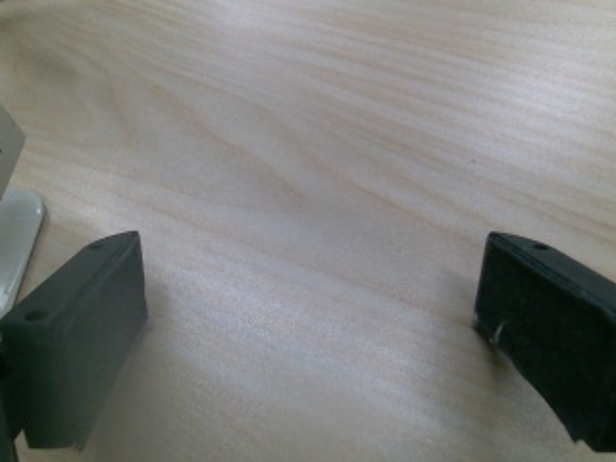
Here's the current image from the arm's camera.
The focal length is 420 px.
Between the spot at pixel (x=513, y=224) and the spot at pixel (x=122, y=374), the one closer to the camera is the spot at pixel (x=122, y=374).
The spot at pixel (x=434, y=355) is at a depth of 4.0 in.
When the spot at pixel (x=76, y=280) and the spot at pixel (x=341, y=31) are compared by distance to the camera, the closer is the spot at pixel (x=76, y=280).
The camera's distance to the spot at pixel (x=526, y=222) comes out to 4.7 in.
